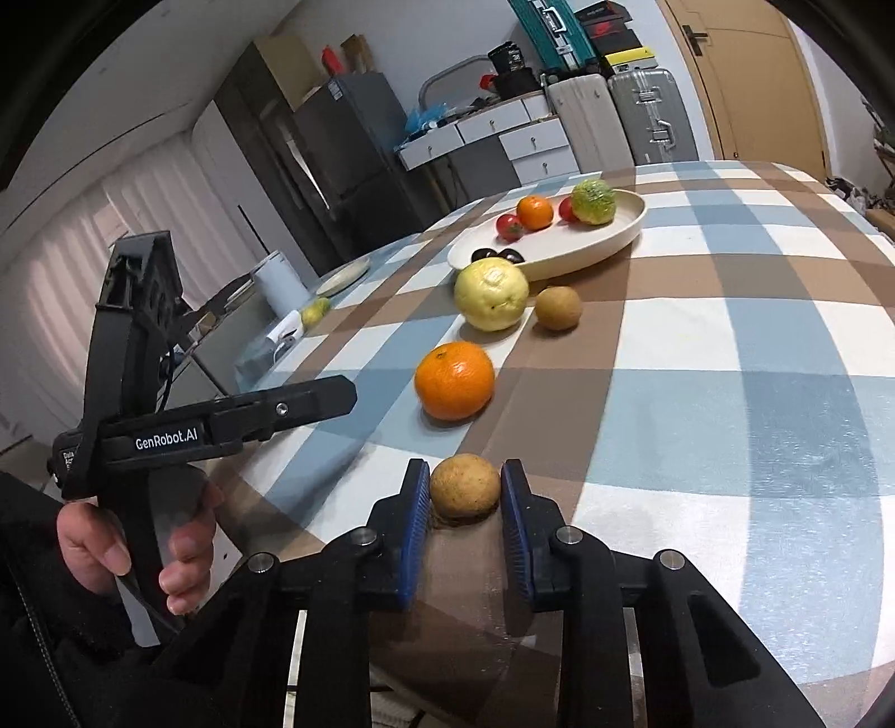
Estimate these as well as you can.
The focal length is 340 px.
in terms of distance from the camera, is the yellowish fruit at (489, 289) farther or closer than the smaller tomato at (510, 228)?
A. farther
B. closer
B.
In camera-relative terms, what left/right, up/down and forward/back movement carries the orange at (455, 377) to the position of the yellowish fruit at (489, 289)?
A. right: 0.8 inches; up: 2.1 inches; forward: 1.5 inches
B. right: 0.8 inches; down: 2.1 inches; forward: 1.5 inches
A.
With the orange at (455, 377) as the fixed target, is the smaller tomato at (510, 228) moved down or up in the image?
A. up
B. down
B.
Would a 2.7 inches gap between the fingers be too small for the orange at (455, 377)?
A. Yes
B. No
B.
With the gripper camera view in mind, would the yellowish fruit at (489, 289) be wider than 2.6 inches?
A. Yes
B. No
B.
